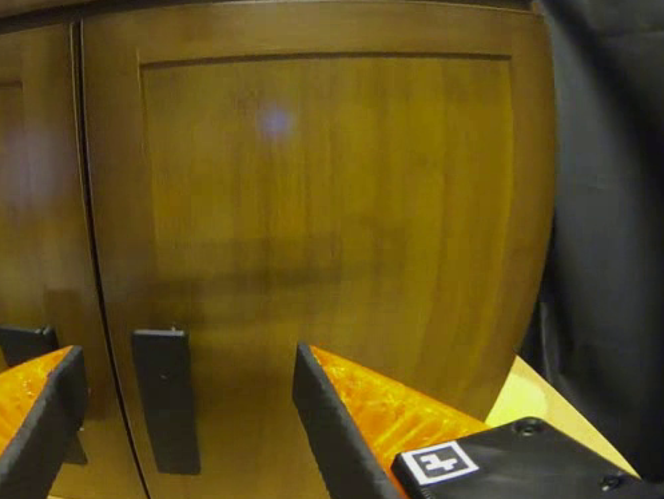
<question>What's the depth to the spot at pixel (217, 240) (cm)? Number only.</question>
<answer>21.3</answer>
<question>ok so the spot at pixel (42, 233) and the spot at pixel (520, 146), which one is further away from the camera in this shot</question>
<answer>spot at pixel (520, 146)</answer>
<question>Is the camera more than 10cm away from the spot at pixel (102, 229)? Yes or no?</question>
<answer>yes</answer>
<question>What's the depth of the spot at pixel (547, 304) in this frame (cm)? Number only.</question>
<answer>99.4</answer>
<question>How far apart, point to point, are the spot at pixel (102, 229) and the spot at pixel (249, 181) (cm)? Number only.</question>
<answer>8.3</answer>
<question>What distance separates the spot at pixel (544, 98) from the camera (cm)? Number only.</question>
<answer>22.2</answer>
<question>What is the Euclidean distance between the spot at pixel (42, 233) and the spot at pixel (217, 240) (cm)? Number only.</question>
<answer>9.8</answer>
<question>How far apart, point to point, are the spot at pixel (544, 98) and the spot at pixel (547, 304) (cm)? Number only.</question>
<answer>92.1</answer>
